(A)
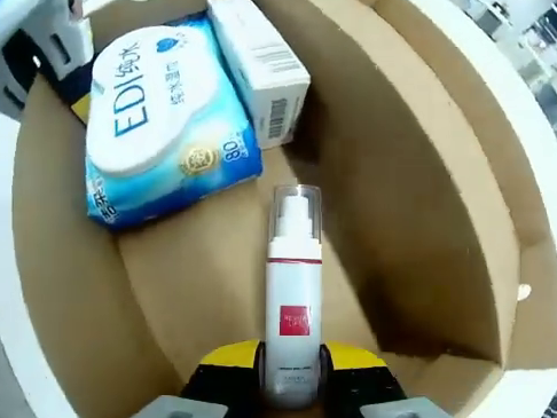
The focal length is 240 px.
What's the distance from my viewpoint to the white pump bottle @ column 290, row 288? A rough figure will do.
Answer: 10 cm
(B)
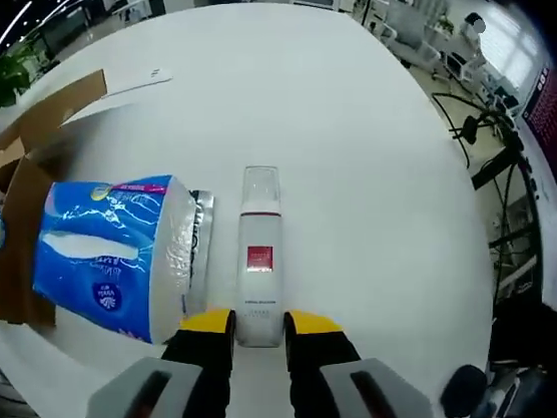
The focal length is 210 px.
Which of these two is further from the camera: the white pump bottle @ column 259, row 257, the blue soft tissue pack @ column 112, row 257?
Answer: the white pump bottle
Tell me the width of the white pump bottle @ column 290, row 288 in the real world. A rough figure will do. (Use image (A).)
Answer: 2 cm
